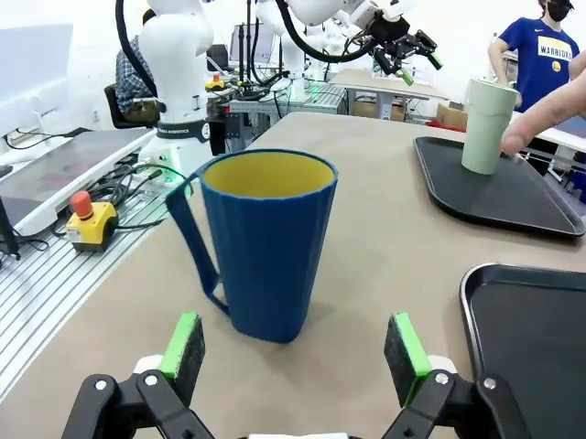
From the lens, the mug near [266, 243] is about 0.17 m away.
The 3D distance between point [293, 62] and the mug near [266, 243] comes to 1.70 m.
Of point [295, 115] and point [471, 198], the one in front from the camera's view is point [471, 198].
